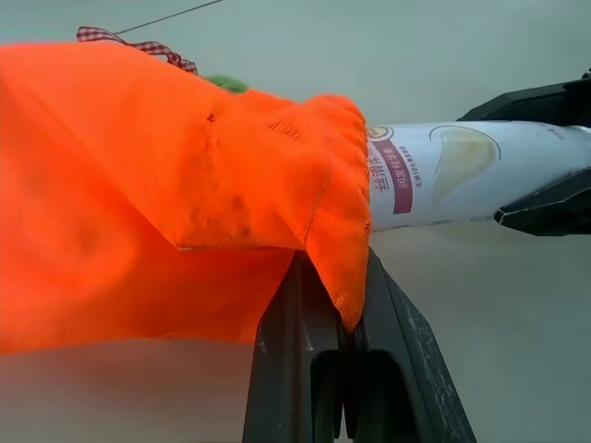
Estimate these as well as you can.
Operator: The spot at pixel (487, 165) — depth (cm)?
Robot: 13.2 cm
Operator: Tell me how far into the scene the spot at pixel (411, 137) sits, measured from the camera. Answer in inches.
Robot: 5.2 in
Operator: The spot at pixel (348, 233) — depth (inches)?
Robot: 2.6 in
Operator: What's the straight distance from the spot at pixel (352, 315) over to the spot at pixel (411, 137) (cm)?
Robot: 8.8 cm
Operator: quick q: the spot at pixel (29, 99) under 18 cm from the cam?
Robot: yes
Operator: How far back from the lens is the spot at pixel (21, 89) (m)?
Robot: 0.095 m
